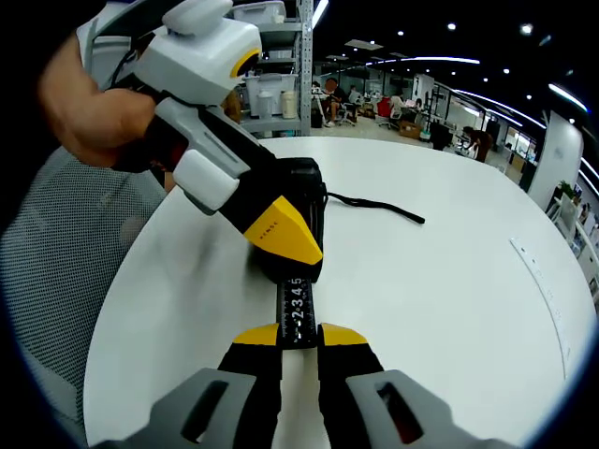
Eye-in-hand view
Let's figure out how wide the tape measure near (294, 292) is. Tell me briefly.
Answer: Maybe 0.9 inches.
quick check: the tape measure near (294, 292) or the thin black strap near (354, 201) closer to cam? Answer in a sentence.
Answer: The tape measure is closest.
The thin black strap near (354, 201) is how far from the tape measure near (294, 292)? Tell me briefly.
Answer: Best guess: 5.9 inches.
